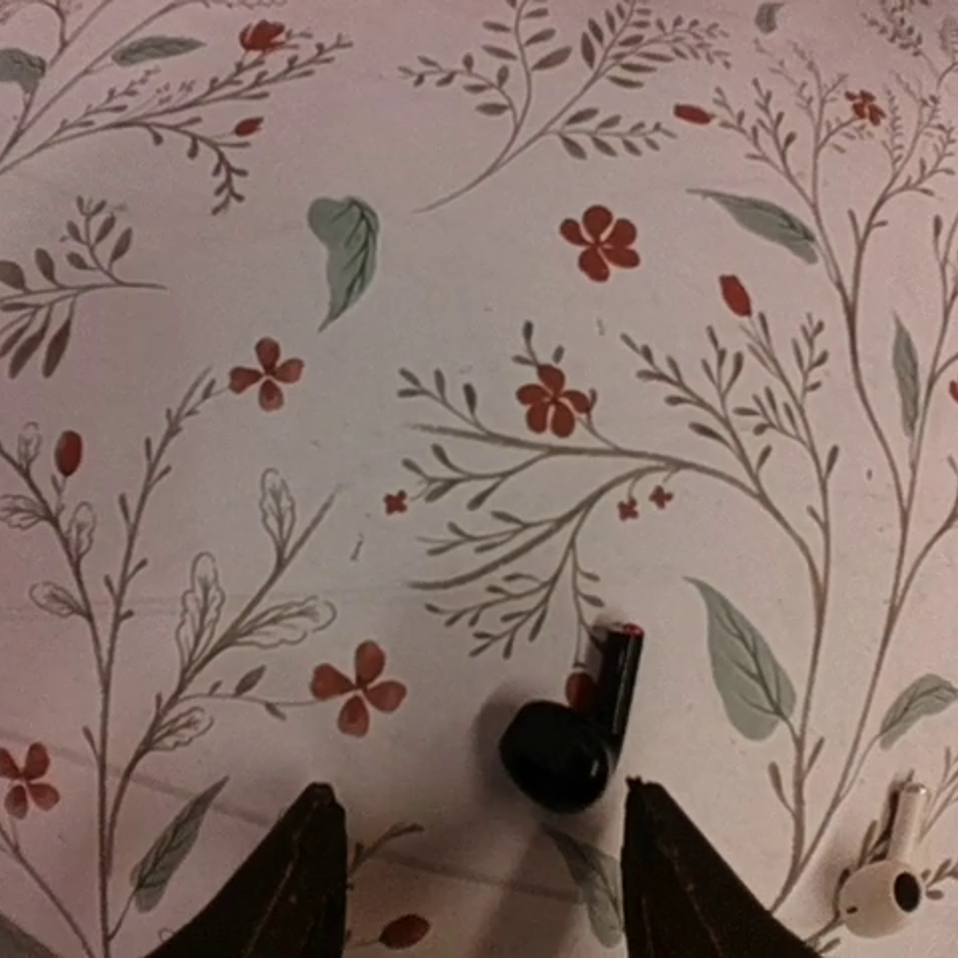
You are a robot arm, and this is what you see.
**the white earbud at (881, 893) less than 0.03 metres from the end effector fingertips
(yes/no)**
No

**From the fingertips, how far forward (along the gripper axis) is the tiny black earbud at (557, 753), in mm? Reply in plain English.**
Projected onto the approach axis, the distance from the fingertips to the tiny black earbud at (557, 753) comes to 7 millimetres.

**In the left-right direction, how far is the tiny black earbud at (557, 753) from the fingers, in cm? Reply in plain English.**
The lateral move that lines the hand up with the tiny black earbud at (557, 753) is 1.1 centimetres right.

